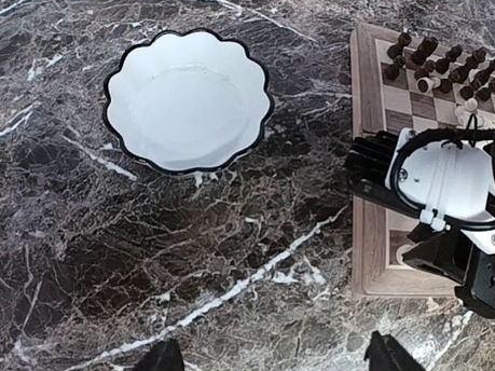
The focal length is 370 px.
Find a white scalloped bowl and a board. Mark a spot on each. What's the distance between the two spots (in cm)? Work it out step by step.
White scalloped bowl: at (191, 105), depth ≈ 32.9 cm
Board: at (387, 105), depth ≈ 34.6 cm
Offset in the image plane ≈ 18.6 cm
Depth offset = 34.6 - 32.9 = 1.7 cm
Straight-line distance = sqrt(offset in the image plane^2 + depth offset^2) = sqrt(18.6^2 + 1.7^2) = 18.7 cm
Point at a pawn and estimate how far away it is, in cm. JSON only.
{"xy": [403, 40], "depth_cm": 34.8}
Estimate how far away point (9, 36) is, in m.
0.336
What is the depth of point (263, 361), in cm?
26.3
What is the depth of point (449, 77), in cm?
35.3
